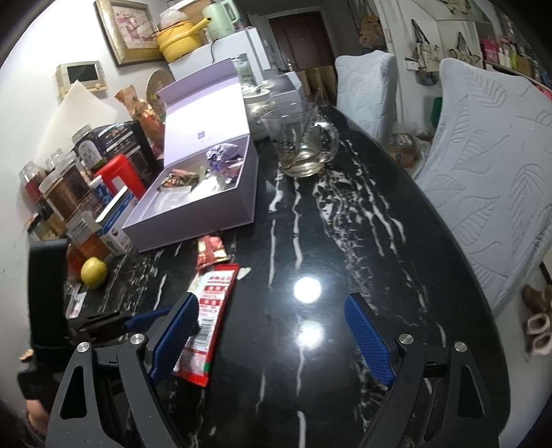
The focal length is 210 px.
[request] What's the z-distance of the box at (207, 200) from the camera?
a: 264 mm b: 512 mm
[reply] a: 264 mm
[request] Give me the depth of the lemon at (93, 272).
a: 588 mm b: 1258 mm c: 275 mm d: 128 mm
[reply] c: 275 mm
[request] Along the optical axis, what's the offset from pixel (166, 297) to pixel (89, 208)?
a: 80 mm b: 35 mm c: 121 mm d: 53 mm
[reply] a: 80 mm
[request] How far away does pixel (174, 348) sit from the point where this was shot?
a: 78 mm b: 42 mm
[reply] a: 78 mm
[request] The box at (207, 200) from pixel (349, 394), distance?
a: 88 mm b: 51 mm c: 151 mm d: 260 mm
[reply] d: 260 mm
